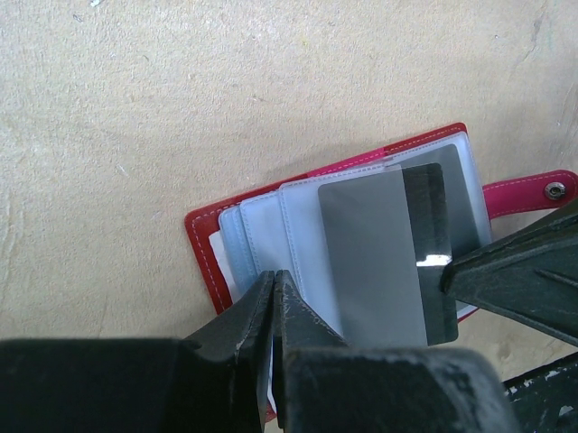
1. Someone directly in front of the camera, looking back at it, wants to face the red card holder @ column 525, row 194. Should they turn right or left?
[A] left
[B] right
A
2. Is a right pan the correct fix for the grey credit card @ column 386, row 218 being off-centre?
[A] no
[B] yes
B
